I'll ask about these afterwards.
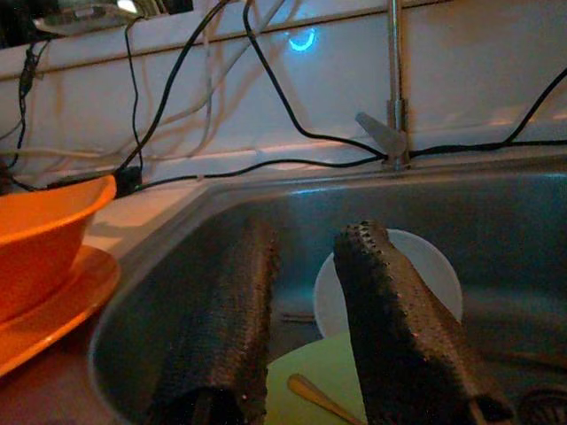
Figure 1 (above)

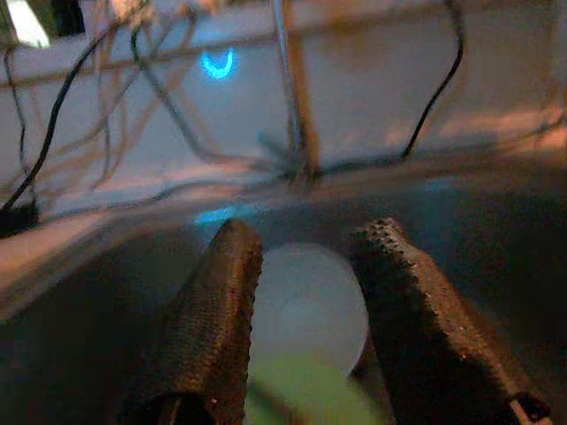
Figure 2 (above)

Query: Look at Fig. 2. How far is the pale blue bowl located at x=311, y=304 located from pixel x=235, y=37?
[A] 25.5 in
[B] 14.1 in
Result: B
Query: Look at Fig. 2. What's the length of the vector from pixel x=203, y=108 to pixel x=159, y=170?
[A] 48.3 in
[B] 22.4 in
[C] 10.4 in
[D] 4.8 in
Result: D
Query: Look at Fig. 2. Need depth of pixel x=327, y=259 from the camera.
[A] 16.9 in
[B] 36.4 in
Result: A
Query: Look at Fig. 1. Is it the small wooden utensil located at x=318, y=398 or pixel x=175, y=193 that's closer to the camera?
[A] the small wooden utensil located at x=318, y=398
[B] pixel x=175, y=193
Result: A
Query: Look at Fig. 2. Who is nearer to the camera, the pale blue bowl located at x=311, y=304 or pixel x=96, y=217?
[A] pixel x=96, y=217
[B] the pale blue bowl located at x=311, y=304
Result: B
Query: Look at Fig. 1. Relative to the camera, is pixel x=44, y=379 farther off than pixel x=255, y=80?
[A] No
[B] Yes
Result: A
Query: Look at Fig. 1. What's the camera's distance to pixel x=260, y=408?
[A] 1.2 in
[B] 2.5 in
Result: B
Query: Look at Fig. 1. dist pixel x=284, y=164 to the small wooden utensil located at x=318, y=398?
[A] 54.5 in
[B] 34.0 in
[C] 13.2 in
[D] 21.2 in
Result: C
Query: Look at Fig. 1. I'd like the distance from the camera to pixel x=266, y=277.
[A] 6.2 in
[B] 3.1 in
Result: B
